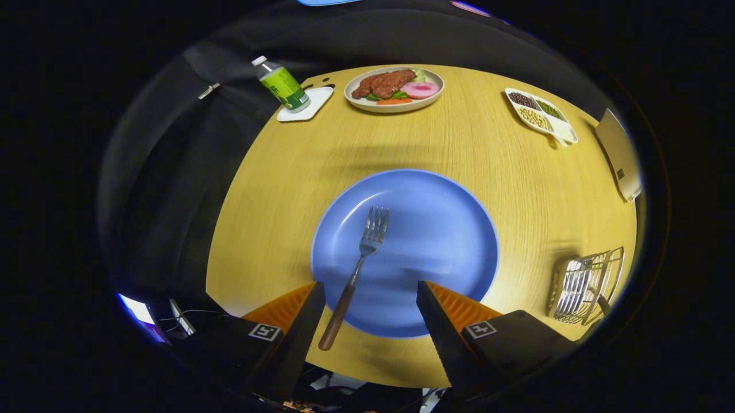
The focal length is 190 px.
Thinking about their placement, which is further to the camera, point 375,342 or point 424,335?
point 375,342

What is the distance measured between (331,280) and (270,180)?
23.0 cm

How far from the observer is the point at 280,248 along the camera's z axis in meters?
0.247

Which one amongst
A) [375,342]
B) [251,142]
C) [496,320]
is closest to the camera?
[496,320]

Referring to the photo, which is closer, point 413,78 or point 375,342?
point 375,342

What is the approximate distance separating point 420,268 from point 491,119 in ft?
0.978

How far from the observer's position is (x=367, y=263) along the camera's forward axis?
0.204 m

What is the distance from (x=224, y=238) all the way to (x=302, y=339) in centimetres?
33.2

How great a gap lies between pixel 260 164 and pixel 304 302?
34.2 centimetres

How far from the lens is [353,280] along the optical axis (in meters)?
0.192

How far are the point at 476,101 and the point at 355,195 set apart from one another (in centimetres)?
31.4

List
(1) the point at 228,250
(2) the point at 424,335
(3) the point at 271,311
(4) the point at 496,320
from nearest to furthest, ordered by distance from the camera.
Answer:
1. (4) the point at 496,320
2. (3) the point at 271,311
3. (2) the point at 424,335
4. (1) the point at 228,250

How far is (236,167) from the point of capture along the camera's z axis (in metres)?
0.628

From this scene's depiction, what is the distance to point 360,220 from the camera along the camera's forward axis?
219 mm

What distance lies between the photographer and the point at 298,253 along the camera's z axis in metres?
0.237

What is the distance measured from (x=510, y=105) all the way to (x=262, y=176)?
0.519 meters

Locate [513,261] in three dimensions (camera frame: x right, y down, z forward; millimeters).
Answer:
(163, 63, 166)

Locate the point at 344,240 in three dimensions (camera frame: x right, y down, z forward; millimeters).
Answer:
(-33, 35, 215)

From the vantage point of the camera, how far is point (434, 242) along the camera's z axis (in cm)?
19.4

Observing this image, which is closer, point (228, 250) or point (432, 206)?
point (432, 206)

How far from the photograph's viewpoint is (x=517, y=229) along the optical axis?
176 mm

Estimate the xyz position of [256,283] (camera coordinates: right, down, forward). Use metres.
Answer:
(-0.182, 0.126, 0.238)

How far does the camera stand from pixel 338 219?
0.713 feet
